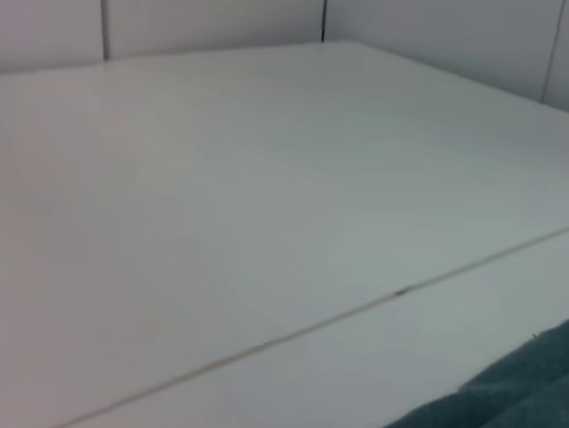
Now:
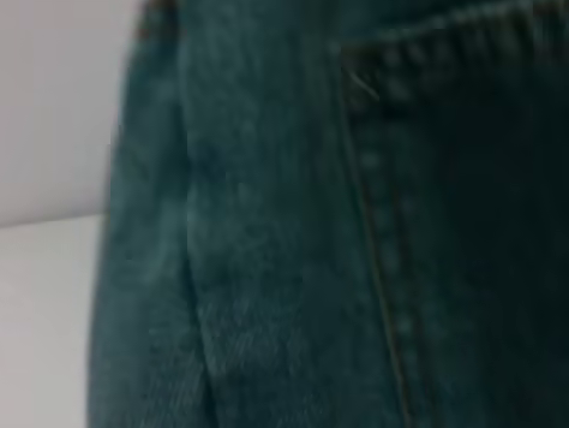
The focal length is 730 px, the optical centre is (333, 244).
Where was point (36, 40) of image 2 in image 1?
out of view
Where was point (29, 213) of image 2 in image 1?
[196, 43]
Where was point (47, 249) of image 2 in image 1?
[221, 83]
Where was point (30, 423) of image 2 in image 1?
[263, 249]
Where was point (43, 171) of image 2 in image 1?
[211, 2]
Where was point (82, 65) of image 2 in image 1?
out of view
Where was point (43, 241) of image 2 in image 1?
[215, 73]
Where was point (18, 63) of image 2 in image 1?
out of view
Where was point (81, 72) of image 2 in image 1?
out of view
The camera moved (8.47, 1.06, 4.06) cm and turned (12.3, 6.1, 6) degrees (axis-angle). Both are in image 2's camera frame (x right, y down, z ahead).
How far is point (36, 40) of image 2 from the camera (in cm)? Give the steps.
In image 1: out of view, so can't triangulate
Depth ≈ 89.5 cm
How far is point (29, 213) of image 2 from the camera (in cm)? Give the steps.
In image 1: (196, 43)
Lens distortion: small
Without the rotation = (196, 43) rotated by (-12.3, -6.1, -6) degrees = (107, 220)
Shift in x = 107 - 29 = 78 px
Pixels from centre = 107 - 333 = -226 px
Depth = (focal length × move right - pixels from centre × move ahead) / shift = (730 × 8.47 - (-226) × 4.06) / 78 = (6183.1 - (-917.56)) / 78 = 7100.66 / 78 = 91.0 cm
